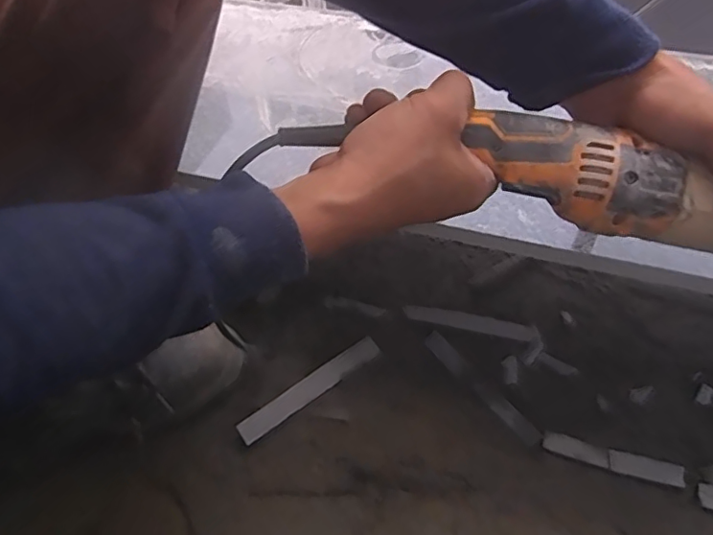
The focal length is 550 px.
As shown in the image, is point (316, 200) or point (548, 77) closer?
point (316, 200)

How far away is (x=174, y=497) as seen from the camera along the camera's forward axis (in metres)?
0.53

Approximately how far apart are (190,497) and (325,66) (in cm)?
50.5

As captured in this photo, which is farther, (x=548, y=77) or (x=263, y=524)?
(x=263, y=524)

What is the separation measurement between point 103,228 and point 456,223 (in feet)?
1.01

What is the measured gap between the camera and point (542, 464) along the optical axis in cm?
54.6

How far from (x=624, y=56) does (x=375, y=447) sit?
417mm

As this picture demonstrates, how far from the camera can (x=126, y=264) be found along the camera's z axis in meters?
0.26

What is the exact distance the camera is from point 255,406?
58.7 centimetres

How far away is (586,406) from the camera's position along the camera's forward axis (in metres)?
0.58

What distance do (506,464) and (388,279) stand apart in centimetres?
26.5

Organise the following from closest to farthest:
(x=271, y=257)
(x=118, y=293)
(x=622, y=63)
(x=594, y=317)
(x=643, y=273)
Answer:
1. (x=118, y=293)
2. (x=271, y=257)
3. (x=622, y=63)
4. (x=643, y=273)
5. (x=594, y=317)

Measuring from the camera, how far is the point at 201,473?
21.40 inches

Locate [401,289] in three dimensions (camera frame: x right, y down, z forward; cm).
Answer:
(5.7, 2.8, 69.9)

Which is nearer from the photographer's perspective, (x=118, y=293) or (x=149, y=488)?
(x=118, y=293)

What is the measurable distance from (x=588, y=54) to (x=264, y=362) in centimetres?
45.2

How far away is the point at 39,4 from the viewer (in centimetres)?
35.7

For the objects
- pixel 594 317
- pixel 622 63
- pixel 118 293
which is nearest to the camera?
pixel 118 293

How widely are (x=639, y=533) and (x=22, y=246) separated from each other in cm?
53.7

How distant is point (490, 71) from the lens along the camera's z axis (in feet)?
1.20

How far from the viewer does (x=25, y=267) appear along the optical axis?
243 mm

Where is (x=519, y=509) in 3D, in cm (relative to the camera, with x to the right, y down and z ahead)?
(15.6, 23.1, 52.2)

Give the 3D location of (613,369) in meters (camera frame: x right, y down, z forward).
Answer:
(0.285, 0.113, 0.608)
